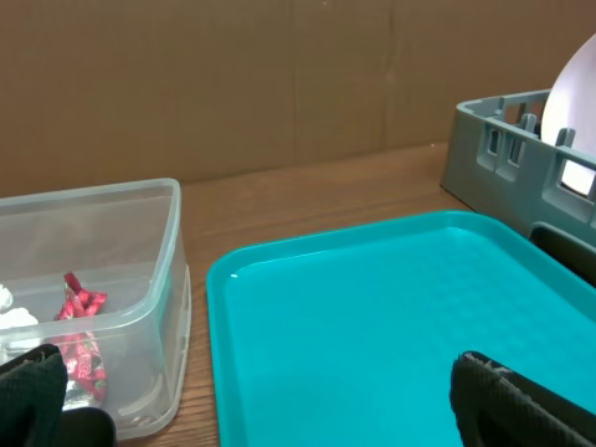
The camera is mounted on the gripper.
The teal tray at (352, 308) sits 10.5 inches from the gripper's fingertips.
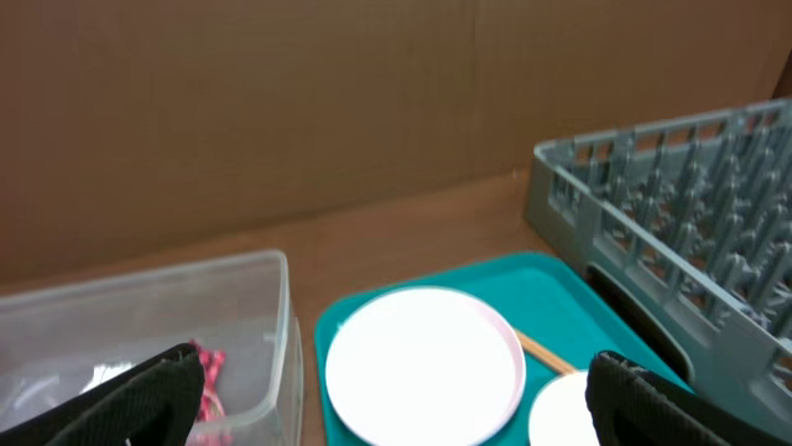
The teal tray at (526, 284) sits 16.4 inches from the gripper's fingertips.
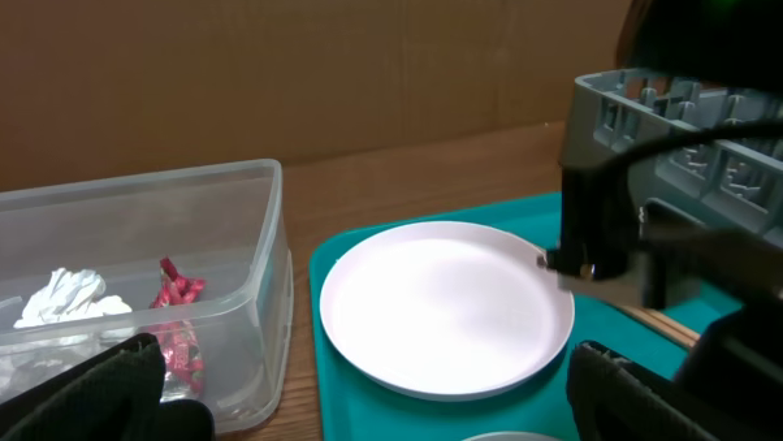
The teal tray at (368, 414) sits 7.7 inches from the gripper's fingertips.
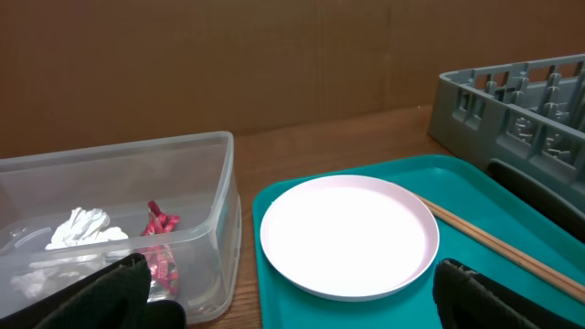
The teal tray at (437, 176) sits 15.0 inches from the gripper's fingertips.
